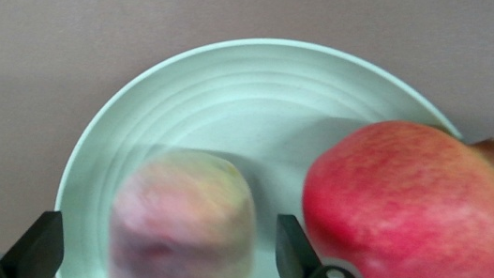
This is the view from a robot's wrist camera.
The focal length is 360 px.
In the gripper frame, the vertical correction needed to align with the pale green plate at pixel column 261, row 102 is five centimetres up.
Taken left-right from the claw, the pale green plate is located five centimetres right.
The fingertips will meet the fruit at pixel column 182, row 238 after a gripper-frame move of zero centimetres right, zero centimetres down and one centimetre back.
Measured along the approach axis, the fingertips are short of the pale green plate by four centimetres.
